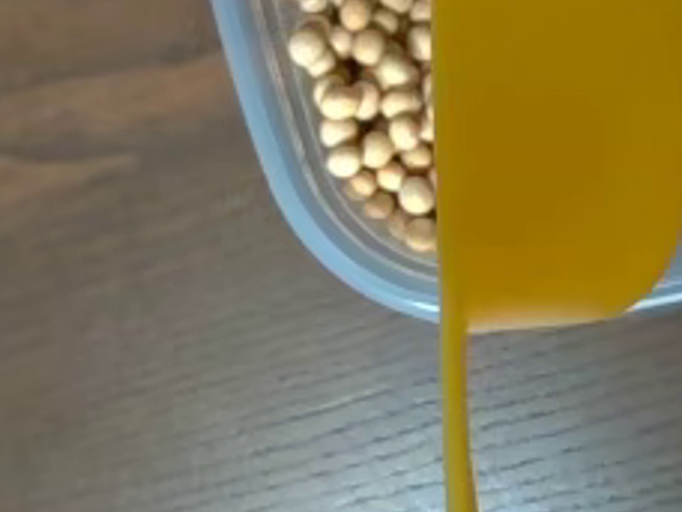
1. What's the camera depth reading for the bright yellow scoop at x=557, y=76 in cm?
About 10.4 cm.
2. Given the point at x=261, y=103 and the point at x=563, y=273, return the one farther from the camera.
The point at x=261, y=103.
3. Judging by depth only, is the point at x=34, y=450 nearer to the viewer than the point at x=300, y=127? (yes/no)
No.
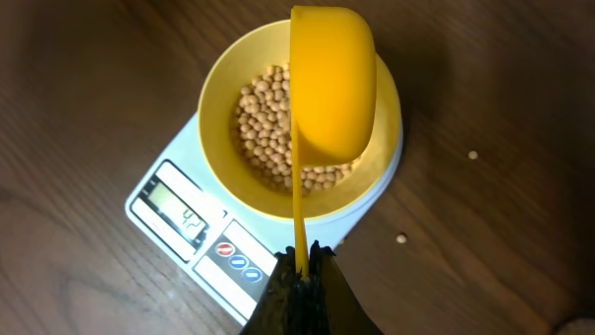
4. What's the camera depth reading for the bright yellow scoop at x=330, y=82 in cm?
About 10.7 cm.
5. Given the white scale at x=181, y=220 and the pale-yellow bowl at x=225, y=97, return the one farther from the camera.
The white scale.
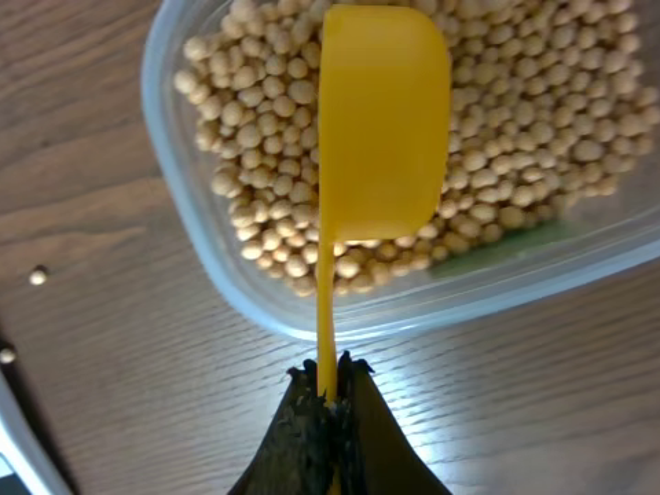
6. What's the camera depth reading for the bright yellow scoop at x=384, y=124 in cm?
About 10.6 cm.
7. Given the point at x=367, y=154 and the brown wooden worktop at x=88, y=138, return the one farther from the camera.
The brown wooden worktop at x=88, y=138.
